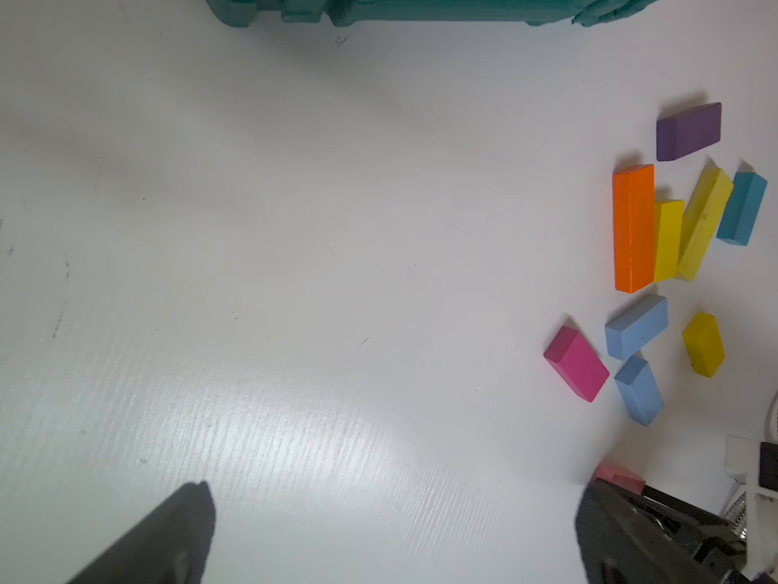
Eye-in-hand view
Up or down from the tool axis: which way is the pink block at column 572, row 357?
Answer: down
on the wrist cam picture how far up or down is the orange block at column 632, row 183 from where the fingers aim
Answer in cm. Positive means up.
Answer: +3
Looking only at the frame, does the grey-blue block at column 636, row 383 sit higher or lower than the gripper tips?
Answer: higher
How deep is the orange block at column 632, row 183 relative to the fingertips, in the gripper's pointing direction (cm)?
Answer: 22
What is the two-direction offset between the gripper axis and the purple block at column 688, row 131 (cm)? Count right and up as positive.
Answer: (+23, +6)
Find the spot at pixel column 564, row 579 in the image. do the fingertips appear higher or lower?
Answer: higher
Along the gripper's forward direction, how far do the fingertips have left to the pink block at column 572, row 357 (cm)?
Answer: 17
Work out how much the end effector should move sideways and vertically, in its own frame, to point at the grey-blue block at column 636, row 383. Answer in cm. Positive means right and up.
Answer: (+21, -13)
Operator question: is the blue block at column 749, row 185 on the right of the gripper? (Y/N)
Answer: Y
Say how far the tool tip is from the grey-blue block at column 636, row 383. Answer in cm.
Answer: 32
